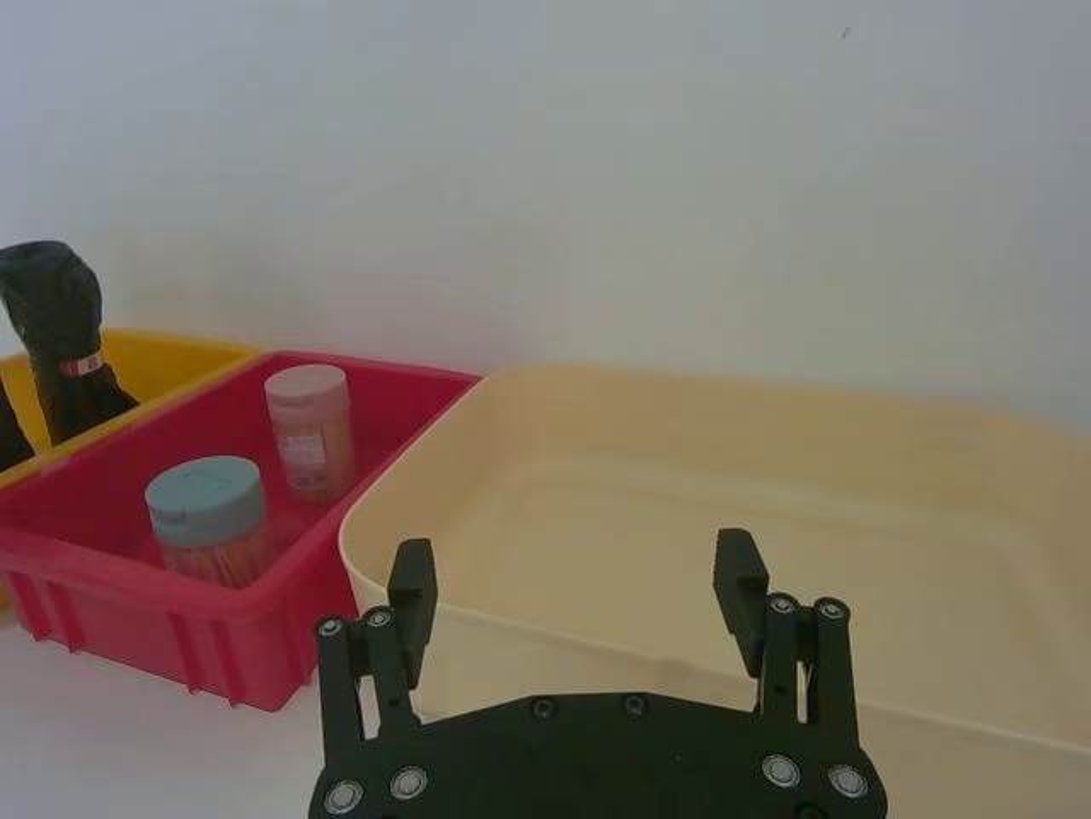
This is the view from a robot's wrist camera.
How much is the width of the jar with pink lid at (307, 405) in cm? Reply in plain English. The jar with pink lid at (307, 405) measures 4.5 centimeters across.
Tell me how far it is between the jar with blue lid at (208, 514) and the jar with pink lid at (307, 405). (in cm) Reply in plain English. The actual distance between the jar with blue lid at (208, 514) and the jar with pink lid at (307, 405) is close to 12.1 centimeters.
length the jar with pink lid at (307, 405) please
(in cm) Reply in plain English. End to end, the jar with pink lid at (307, 405) spans about 8.7 centimeters.
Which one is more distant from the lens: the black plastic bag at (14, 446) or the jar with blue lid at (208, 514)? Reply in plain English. Of the black plastic bag at (14, 446) and the jar with blue lid at (208, 514), the one with the larger depth is the black plastic bag.
